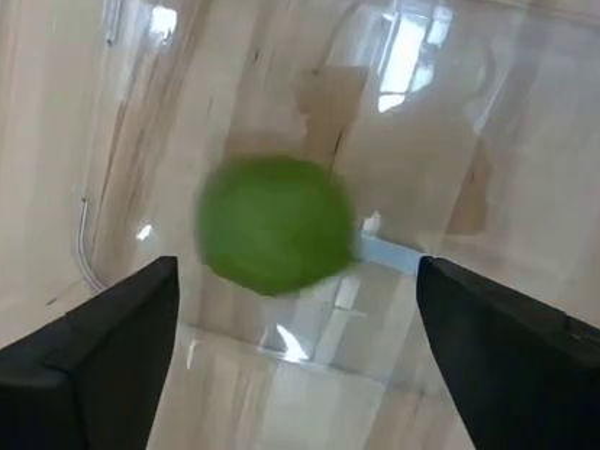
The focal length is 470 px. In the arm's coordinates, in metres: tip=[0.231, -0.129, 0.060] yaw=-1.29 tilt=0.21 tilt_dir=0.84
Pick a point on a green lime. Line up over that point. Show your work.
Green lime: at (276, 223)
Where the gripper would land: (303, 243)
Gap right in the image ≈ -0.009 m
Gap up in the image ≈ 0.006 m
Image right, in the arm's axes = (cos(yaw), sin(yaw)) = (cos(-1.29), sin(-1.29)) = (0.277, -0.961)
Image up, in the arm's axes = (-sin(yaw), cos(yaw)) = (0.961, 0.277)
Move = gap right * image right + gap up * image up = -0.009 * (0.277, -0.961) + 0.006 * (0.961, 0.277) = (0.003, 0.010) m
New position = tip + move = (0.231, -0.129) + (0.003, 0.010) = (0.234, -0.119) m
Length of the move = sqrt(0.003^2 + 0.010^2) = 0.010 m
Lined up before the move (within 0.02 m)? 0.010 < 0.02, so yes
